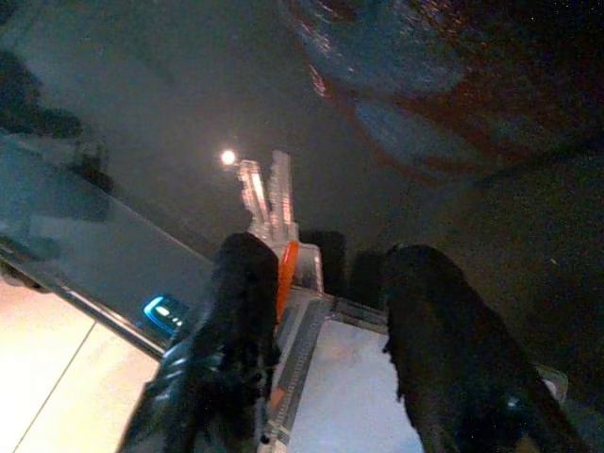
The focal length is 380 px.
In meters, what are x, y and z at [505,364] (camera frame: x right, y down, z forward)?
(0.033, 0.023, 0.061)

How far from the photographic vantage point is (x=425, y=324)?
0.07m

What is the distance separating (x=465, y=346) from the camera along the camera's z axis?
65 millimetres

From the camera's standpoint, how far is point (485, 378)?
0.197 feet

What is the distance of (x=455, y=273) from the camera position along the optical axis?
7.9 cm

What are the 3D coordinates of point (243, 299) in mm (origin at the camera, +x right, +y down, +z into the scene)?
(-11, 15, 71)

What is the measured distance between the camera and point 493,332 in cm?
6.5

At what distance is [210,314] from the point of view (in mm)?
68

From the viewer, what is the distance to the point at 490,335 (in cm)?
6.5

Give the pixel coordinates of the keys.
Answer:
[283,200]

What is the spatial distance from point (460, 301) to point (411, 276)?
0.01 m

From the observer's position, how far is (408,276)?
3.23 inches
